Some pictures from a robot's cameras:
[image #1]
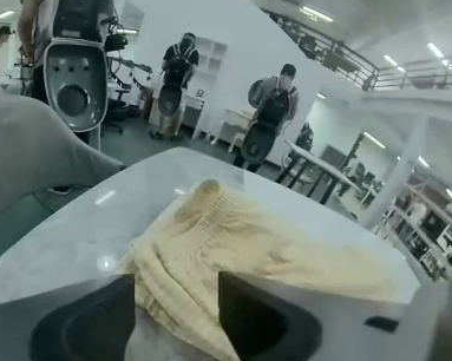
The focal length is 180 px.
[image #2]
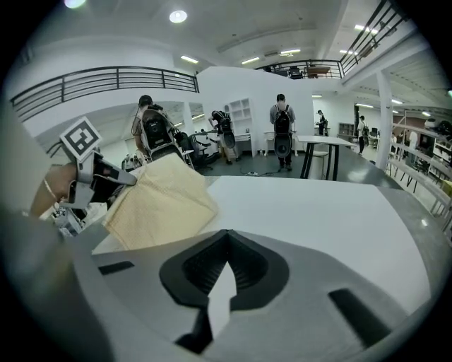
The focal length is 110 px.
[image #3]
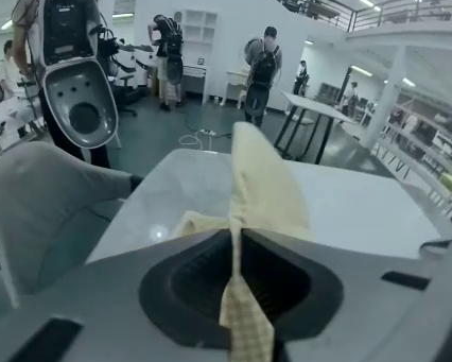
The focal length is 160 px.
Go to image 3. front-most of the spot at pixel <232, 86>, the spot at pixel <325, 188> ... The spot at pixel <325, 188>.
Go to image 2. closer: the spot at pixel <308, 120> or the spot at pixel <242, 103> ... The spot at pixel <308, 120>.
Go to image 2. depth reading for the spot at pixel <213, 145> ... 3.84 m.
